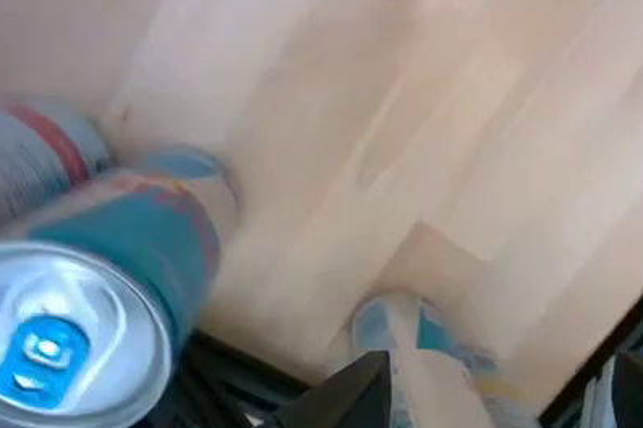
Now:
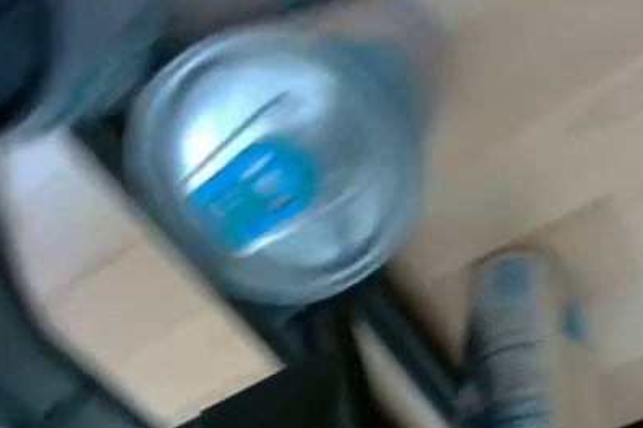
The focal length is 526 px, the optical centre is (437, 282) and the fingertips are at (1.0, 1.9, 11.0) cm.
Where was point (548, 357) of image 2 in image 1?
[409, 372]
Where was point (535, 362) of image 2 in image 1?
[400, 381]
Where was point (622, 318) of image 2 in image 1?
[492, 309]
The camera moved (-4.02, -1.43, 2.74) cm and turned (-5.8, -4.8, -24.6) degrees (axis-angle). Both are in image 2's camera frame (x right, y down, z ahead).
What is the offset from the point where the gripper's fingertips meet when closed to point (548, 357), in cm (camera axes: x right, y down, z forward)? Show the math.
In image 1: (409, 372)
Lens distortion: small
With the camera's turn undone = (409, 372) rotated by (5.8, 4.8, 24.6) degrees = (429, 309)
Shift in x = 429 - 548 = -119 px
Pixels from centre = 429 - 437 = -8 px
Depth = (focal length * move right - pixels from centre * move ahead) / shift = (526 * (-4.02) - (-8) * 2.74) / (-119) = (-2114.52 - (-21.92)) / (-119) = -2092.6 / (-119) = 17.6 cm
Right of the camera = (x - centre x) * depth / focal length = (548 - 437) * 17.6 / 526 = 3.7 cm
Down from the camera = (y - centre y) * depth / focal length = (357 - 282) * 17.6 / 526 = 2.5 cm
From the fingertips = (right, down, depth) - fingertips = (3.7, 2.5, 17.6) - (1.0, 1.9, 11.0) = (2.7, 0.6, 6.6) cm
Between the fingers? no
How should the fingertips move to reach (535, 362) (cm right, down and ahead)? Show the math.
In image 1: (400, 381)
Lens distortion: small
With the camera's turn undone = (400, 381) rotated by (5.8, 4.8, 24.6) degrees = (417, 313)
Shift in x = 417 - 535 = -118 px
Pixels from centre = 417 - 437 = -20 px
Depth = (focal length * move right - pixels from centre * move ahead) / shift = (526 * (-4.02) - (-20) * 2.74) / (-118) = (-2114.52 - (-54.8)) / (-118) = -2059.72 / (-118) = 17.5 cm
Right of the camera = (x - centre x) * depth / focal length = (535 - 437) * 17.5 / 526 = 3.3 cm
Down from the camera = (y - centre y) * depth / focal length = (362 - 282) * 17.5 / 526 = 2.7 cm
From the fingertips = (right, down, depth) - fingertips = (3.3, 2.7, 17.5) - (1.0, 1.9, 11.0) = (2.3, 0.8, 6.5) cm
Between the fingers? no
